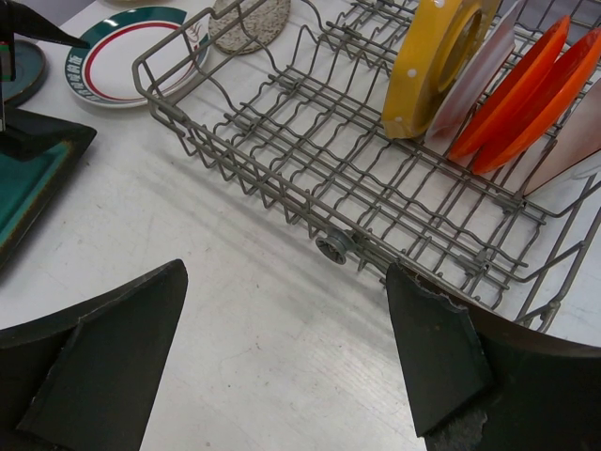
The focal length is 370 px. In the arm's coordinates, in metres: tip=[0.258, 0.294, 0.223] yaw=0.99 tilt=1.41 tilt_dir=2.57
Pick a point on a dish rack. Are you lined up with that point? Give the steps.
Dish rack: at (293, 132)
Spot straight below the gripper: (311, 362)
Gap right in the image ≈ -0.017 m
Gap up in the image ≈ 0.254 m
Image right, in the arm's axes = (cos(yaw), sin(yaw)) = (cos(0.99), sin(0.99)) = (0.549, 0.836)
Image up, in the arm's axes = (-sin(yaw), cos(yaw)) = (-0.836, 0.549)
Move = gap right · image right + gap up · image up = -0.017 · (0.549, 0.836) + 0.254 · (-0.836, 0.549) = (-0.222, 0.125) m
New position = tip + move = (0.258, 0.294) + (-0.222, 0.125) = (0.036, 0.419) m
Distance to move = √((-0.222)² + 0.125²) = 0.255 m
Lined up (within 0.02 m)? 0.255 ≥ 0.02, so no
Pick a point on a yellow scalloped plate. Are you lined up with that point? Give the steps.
Yellow scalloped plate: at (447, 30)
Spot straight below the gripper: (311, 362)
Gap right in the image ≈ 0.115 m
Gap up in the image ≈ 0.213 m
Image right, in the arm's axes = (cos(yaw), sin(yaw)) = (cos(0.99), sin(0.99)) = (0.549, 0.836)
Image up, in the arm's axes = (-sin(yaw), cos(yaw)) = (-0.836, 0.549)
Move = gap right · image right + gap up · image up = 0.115 · (0.549, 0.836) + 0.213 · (-0.836, 0.549) = (-0.115, 0.213) m
New position = tip + move = (0.258, 0.294) + (-0.115, 0.213) = (0.143, 0.507) m
Distance to move = √((-0.115)² + 0.213²) = 0.242 m
Lined up (within 0.02 m)? 0.242 ≥ 0.02, so no
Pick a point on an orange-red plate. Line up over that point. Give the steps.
Orange-red plate: at (491, 119)
Spot straight below the gripper: (311, 362)
Gap right in the image ≈ 0.158 m
Gap up in the image ≈ 0.173 m
Image right, in the arm's axes = (cos(yaw), sin(yaw)) = (cos(0.99), sin(0.99)) = (0.549, 0.836)
Image up, in the arm's axes = (-sin(yaw), cos(yaw)) = (-0.836, 0.549)
Move = gap right · image right + gap up · image up = 0.158 · (0.549, 0.836) + 0.173 · (-0.836, 0.549) = (-0.058, 0.227) m
New position = tip + move = (0.258, 0.294) + (-0.058, 0.227) = (0.200, 0.521) m
Distance to move = √((-0.058)² + 0.227²) = 0.234 m
Lined up before moving (within 0.02 m)? 0.234 ≥ 0.02, so no
